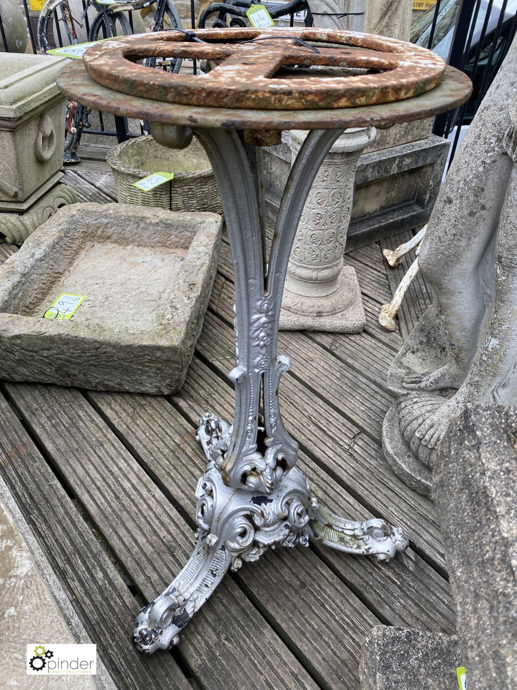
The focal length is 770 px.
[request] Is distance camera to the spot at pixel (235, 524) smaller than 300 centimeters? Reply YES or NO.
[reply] YES
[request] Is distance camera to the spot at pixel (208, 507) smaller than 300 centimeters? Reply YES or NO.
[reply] YES
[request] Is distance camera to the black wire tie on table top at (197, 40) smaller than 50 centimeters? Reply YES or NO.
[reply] NO
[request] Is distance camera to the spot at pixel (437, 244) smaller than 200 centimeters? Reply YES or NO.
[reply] YES
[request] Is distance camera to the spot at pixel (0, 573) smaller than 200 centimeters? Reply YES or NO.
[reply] YES
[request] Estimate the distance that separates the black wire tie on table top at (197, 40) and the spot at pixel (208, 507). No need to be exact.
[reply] 73 centimeters
